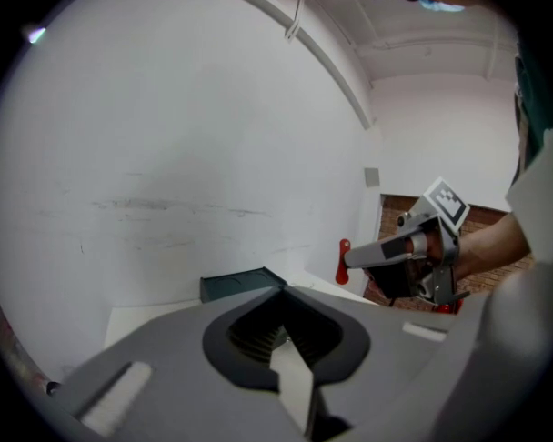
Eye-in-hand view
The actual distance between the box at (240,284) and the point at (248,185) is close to twelve inches.
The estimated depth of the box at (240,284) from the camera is fifteen inches.
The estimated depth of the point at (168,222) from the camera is eleven inches.
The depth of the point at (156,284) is eleven inches.
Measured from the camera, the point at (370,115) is forty-six inches away.
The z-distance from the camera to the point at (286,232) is twenty-three inches.
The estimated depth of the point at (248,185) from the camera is seventeen inches.
